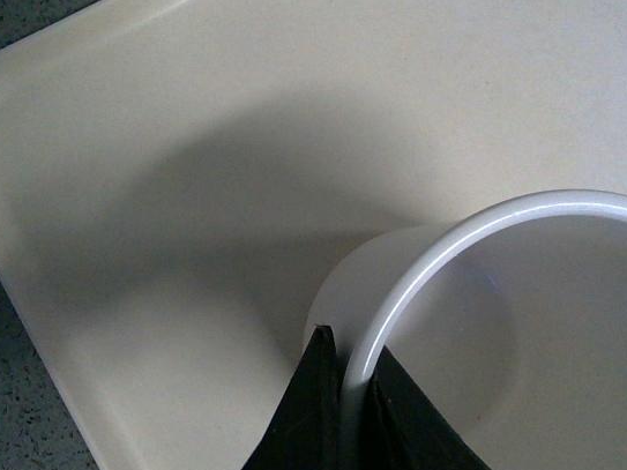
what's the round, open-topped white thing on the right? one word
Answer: cup
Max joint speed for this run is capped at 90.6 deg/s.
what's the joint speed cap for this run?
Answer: 90.6 deg/s
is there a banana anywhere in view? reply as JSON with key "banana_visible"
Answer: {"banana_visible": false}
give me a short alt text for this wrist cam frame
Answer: Black gripper fingers at the rim of a white cup standing on a pale tray-like surface.
Can you tell how far the point at (161,134) is from the camera? Report lengths in m.
Answer: Approx. 0.167 m.
What's the camera depth reading for the spot at pixel (139,343)? Report lengths in m.
Answer: Approx. 0.159 m.
